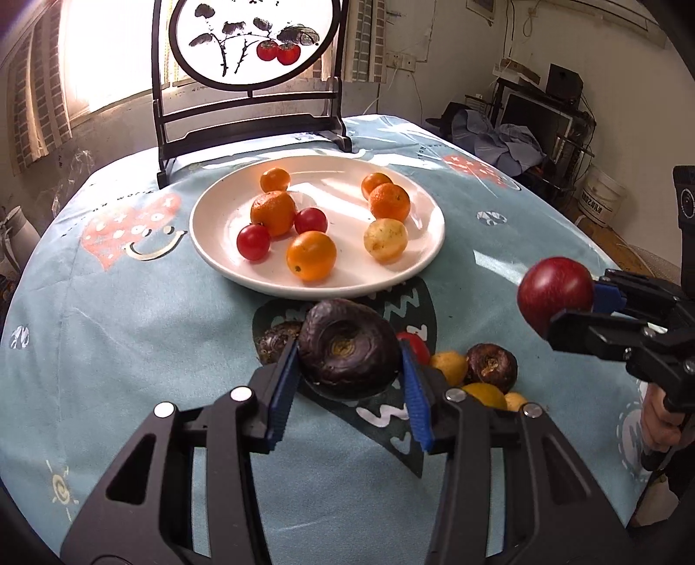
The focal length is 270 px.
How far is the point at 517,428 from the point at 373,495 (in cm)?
9.9

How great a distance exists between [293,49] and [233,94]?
667 millimetres

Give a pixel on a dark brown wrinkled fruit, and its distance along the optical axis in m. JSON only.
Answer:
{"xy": [347, 347], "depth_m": 0.108}

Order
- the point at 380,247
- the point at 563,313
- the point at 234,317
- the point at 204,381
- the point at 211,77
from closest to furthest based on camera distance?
the point at 563,313
the point at 204,381
the point at 234,317
the point at 380,247
the point at 211,77

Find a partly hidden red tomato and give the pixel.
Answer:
[415, 345]

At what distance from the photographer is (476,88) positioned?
116.2cm

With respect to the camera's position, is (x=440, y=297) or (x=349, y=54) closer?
(x=440, y=297)

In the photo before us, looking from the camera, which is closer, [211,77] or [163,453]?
[163,453]

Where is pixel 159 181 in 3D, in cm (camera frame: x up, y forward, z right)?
(15.3, 33.4, -30.5)

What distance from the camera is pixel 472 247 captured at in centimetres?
27.5

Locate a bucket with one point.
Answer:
[602, 194]

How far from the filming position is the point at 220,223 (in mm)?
253

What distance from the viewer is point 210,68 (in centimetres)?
31.5

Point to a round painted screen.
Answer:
(247,44)

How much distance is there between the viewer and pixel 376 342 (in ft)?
0.36

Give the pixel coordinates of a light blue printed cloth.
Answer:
(107,347)

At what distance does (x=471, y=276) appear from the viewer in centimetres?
24.2

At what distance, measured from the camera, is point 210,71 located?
1.053 feet

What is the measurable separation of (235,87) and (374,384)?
1.656ft

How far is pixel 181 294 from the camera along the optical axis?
0.642ft

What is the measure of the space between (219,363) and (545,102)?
1699 mm

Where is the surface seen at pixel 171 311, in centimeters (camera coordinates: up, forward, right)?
(-2.9, 18.1, -14.3)

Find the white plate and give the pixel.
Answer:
[216,256]
